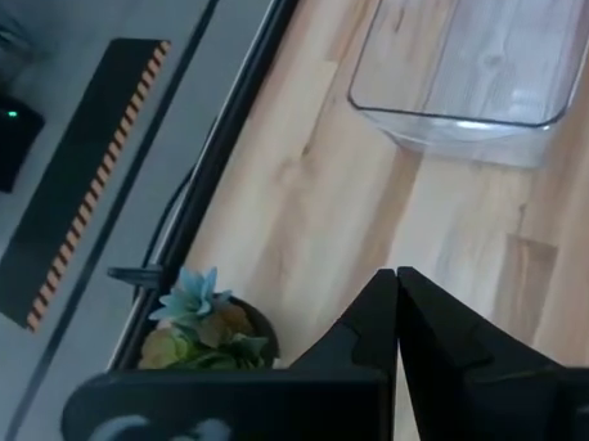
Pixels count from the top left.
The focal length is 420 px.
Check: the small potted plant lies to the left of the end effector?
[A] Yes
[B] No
A
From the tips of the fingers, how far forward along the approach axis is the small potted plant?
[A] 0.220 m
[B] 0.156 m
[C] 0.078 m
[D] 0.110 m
B
